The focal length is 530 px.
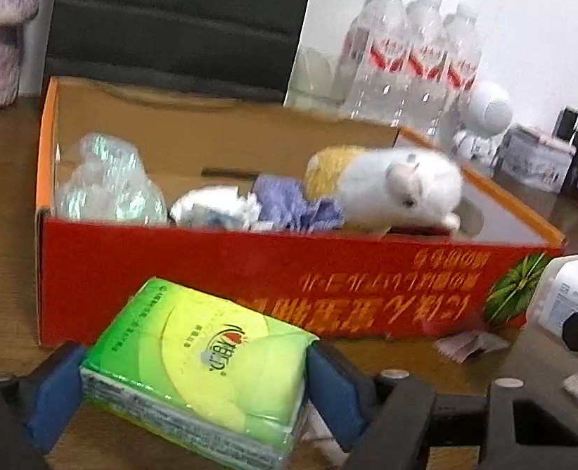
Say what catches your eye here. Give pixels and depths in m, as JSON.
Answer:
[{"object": "green tissue pack", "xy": [201, 377], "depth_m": 0.137}]

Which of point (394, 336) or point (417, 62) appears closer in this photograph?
point (394, 336)

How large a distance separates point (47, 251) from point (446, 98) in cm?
63.8

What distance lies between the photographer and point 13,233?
29.7cm

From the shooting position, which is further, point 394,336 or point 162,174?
point 162,174

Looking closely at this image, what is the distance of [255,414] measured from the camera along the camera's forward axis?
130 mm

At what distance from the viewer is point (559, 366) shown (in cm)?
33.0

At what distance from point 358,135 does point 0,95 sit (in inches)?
14.68

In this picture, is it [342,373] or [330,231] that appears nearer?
[342,373]

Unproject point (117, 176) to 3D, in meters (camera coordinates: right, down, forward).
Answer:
(-0.088, -0.031, 0.261)

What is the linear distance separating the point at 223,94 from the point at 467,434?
0.490m

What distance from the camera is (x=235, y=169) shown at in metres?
0.463

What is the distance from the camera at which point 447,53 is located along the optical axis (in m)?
0.675

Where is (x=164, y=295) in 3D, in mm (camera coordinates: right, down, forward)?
(-38, 19, 159)

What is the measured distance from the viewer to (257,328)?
15.2 cm

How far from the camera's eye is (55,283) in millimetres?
201

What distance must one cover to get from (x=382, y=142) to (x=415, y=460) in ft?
1.500

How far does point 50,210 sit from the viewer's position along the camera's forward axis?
18.9 centimetres
